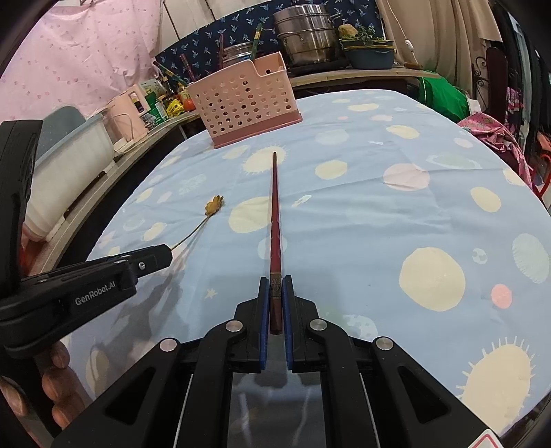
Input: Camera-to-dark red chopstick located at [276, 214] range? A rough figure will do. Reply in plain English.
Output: Around 18 centimeters.
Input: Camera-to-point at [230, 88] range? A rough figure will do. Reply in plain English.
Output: Around 31 centimeters.
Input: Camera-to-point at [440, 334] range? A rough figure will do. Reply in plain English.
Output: Around 8 centimeters.
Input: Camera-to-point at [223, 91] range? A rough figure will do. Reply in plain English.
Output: Around 31 centimeters.
